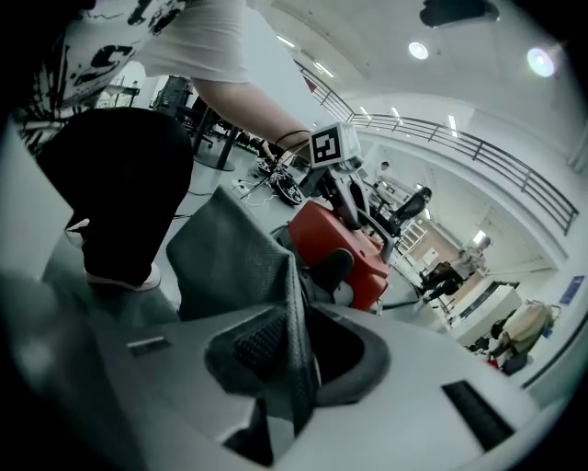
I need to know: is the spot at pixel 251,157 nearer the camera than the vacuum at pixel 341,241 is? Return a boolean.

False

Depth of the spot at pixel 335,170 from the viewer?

Maybe 0.22 m.

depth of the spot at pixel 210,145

The camera is 1.69 m from the spot at pixel 210,145.

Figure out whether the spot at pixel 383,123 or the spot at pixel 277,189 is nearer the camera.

The spot at pixel 277,189, I think.

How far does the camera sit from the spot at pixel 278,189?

1.57 m.

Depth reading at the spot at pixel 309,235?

0.20 m from the camera.

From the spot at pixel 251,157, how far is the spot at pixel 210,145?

Roughly 1.00 m.

